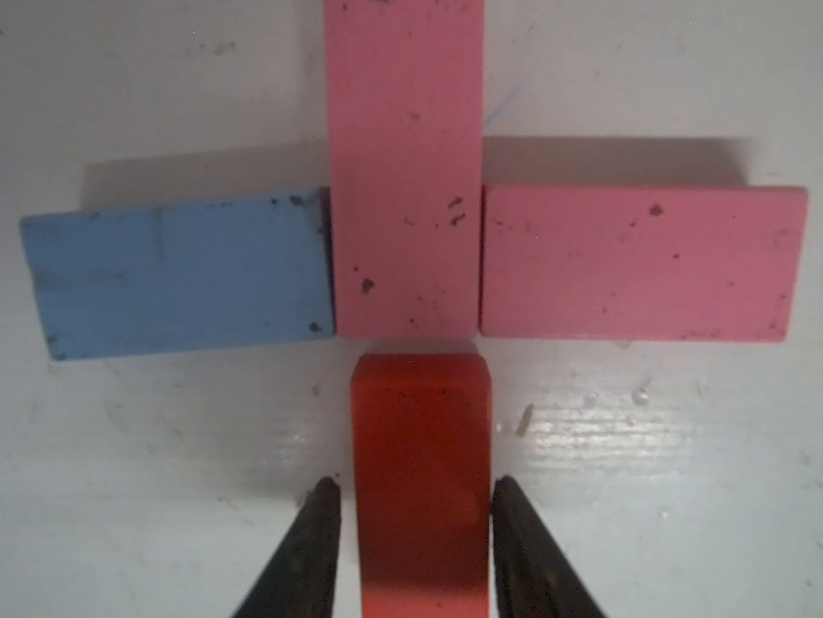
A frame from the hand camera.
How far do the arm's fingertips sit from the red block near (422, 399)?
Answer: 1.1 inches.
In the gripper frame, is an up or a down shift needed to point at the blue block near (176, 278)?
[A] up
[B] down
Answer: A
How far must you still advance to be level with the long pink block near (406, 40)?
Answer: 0.7 inches.
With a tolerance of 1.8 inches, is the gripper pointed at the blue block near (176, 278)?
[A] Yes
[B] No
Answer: B
